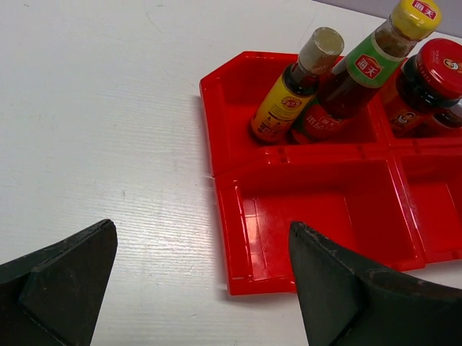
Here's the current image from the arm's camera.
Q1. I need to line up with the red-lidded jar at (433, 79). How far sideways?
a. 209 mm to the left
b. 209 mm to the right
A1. b. 209 mm to the right

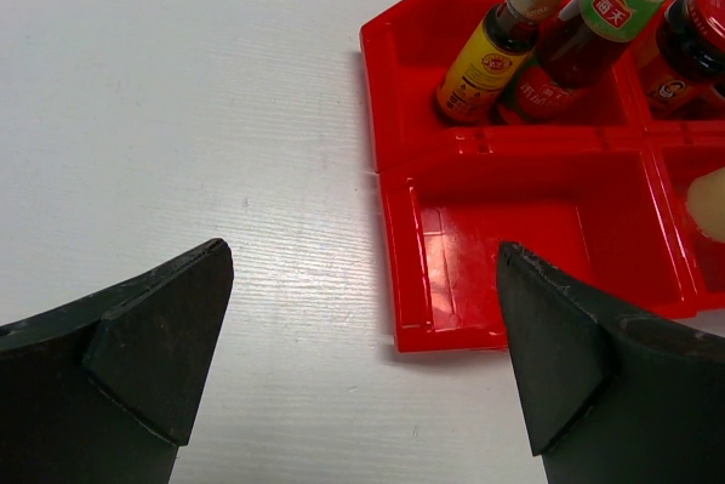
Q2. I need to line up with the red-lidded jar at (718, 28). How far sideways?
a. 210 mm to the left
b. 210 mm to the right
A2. b. 210 mm to the right

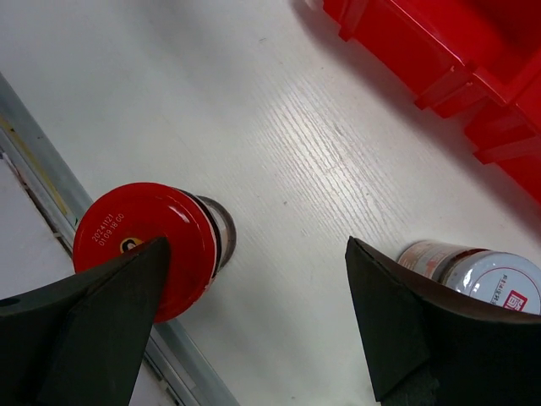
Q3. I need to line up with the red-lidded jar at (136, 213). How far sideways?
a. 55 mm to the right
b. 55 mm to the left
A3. b. 55 mm to the left

